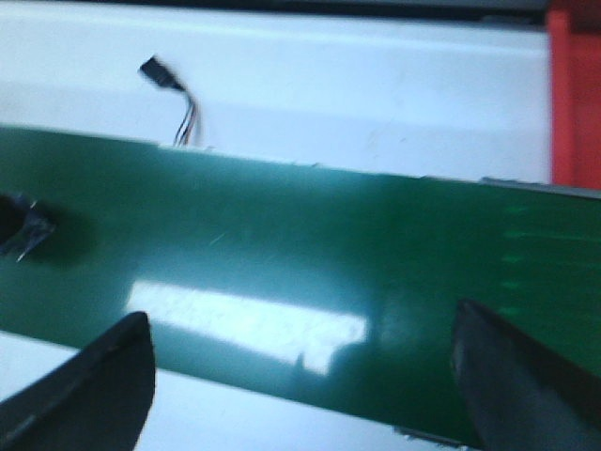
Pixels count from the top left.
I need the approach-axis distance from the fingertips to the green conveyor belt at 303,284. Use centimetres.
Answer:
14.5 cm
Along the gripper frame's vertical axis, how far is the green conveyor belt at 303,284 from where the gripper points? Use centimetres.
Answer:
Down 6.4 cm
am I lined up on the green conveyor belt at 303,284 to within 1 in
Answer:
No
